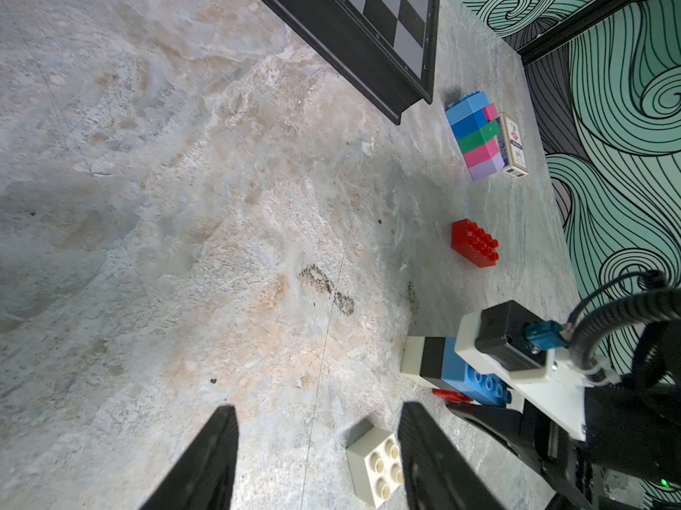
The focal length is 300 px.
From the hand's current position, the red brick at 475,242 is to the right.
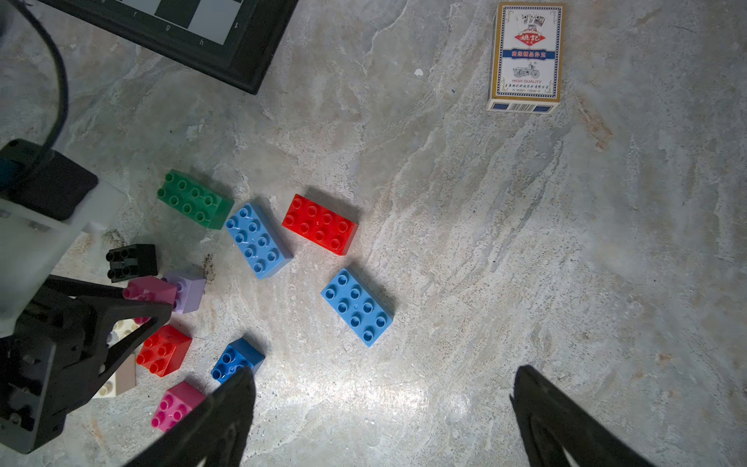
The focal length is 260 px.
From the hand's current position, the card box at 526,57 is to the right.
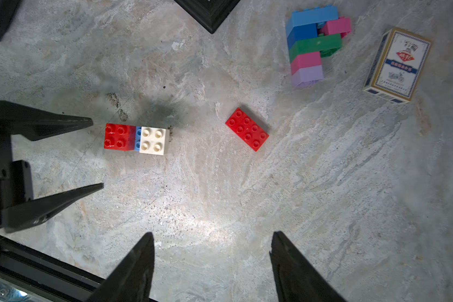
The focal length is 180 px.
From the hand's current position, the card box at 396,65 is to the right.
